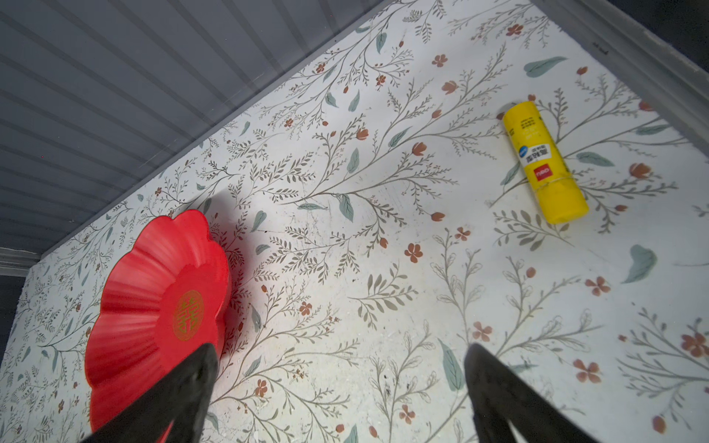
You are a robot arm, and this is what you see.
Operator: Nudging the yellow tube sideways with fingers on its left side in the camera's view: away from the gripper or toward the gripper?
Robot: Away from the gripper
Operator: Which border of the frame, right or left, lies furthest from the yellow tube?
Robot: Left
